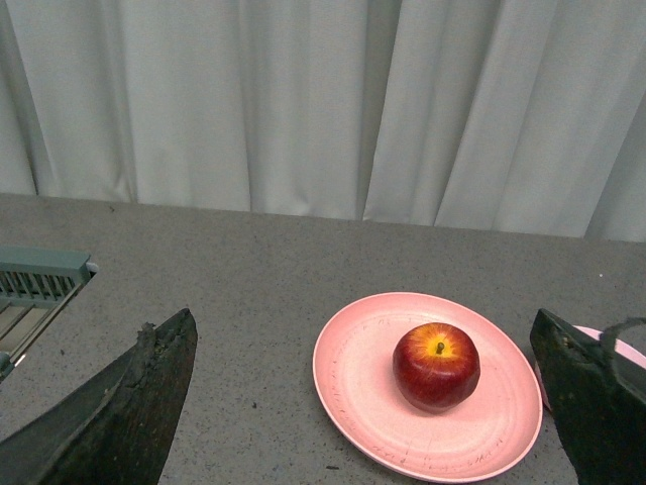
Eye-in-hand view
Does the apple surpass 6 inches in width? Yes or no?
no
What depth would a depth sensor at the camera report for the plate at pixel 467,444? A rough figure will do.
14 inches.
dist the plate at pixel 467,444 to the grey-green slatted rack at pixel 41,280? A rough figure will do.
About 24 inches apart.
